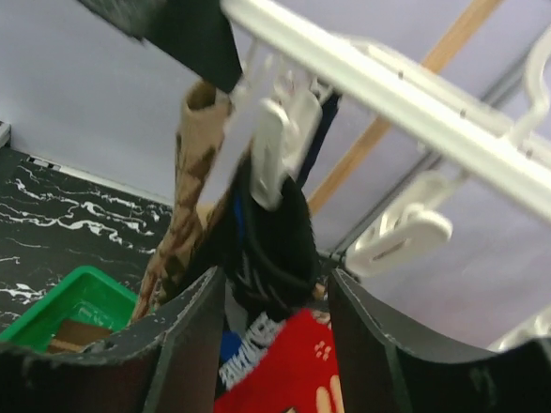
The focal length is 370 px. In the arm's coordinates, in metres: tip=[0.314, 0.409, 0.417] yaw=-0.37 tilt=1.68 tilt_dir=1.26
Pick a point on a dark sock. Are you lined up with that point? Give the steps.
Dark sock: at (269, 244)
Going straight down, the gripper lands at: (265, 287)
Gap right in the picture ≈ -0.004 m
Gap up in the picture ≈ 0.015 m
Picture right, in the arm's axes = (cos(yaw), sin(yaw)) = (cos(-0.37), sin(-0.37)) = (0.932, -0.362)
Picture up, in the arm's axes = (-sin(yaw), cos(yaw)) = (0.362, 0.932)
Move = gap right · picture right + gap up · picture up = -0.004 · (0.932, -0.362) + 0.015 · (0.362, 0.932) = (0.002, 0.015) m
New position = tip + move = (0.314, 0.409) + (0.002, 0.015) = (0.316, 0.424) m
Distance to move = √(0.002² + 0.015²) = 0.015 m
Lined up (within 0.02 m)? 0.015 < 0.02, so yes
